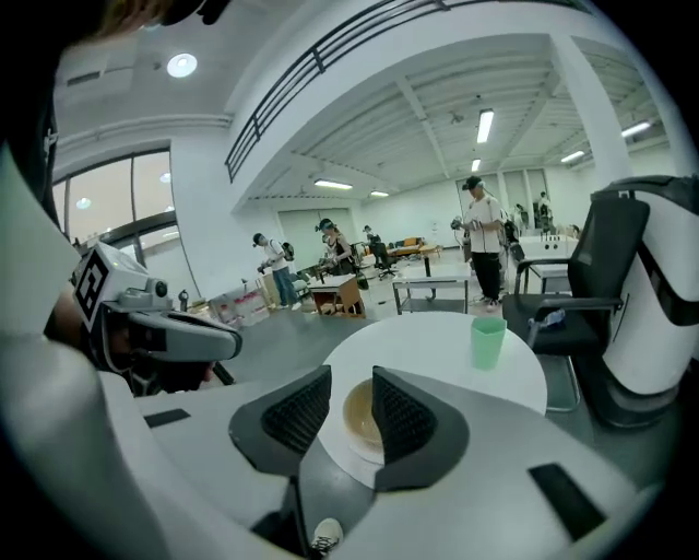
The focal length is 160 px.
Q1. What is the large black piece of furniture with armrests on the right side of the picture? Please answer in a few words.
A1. An office chair.

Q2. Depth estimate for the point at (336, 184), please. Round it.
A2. Somewhere near 11 ft.

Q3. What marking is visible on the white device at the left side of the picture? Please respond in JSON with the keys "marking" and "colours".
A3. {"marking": "square block-patterned marker", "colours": ["black", "white"]}

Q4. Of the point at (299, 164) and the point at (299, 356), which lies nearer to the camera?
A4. The point at (299, 356), by the look of it.

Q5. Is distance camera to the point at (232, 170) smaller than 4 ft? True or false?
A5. False.

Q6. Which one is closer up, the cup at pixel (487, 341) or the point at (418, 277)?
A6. That would be the cup at pixel (487, 341).

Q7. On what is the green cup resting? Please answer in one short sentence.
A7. The green cup is resting on a round white table.

